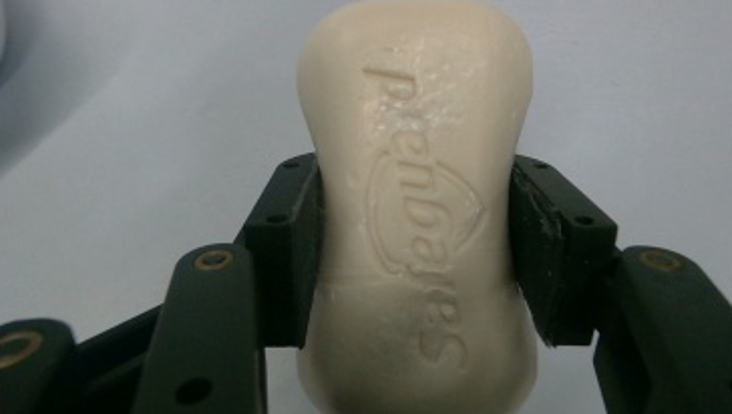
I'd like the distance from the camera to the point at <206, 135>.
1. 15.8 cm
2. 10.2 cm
1
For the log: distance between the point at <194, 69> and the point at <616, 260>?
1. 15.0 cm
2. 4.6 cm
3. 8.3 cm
1
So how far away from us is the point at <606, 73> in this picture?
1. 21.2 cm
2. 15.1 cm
2
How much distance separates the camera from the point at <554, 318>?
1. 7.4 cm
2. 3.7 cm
1
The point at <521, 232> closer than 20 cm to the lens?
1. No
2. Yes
2
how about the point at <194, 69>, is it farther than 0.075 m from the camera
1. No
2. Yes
2
